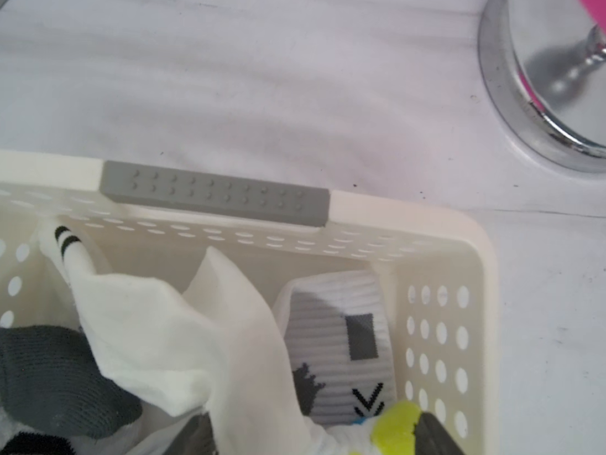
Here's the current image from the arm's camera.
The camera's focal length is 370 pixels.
The forward distance from the fingertips along the gripper's axis to the white sock near 328,308 is 3.2 inches.
For the fingers to line up with the white sock near 328,308, the hand should shift 0.6 inches right.
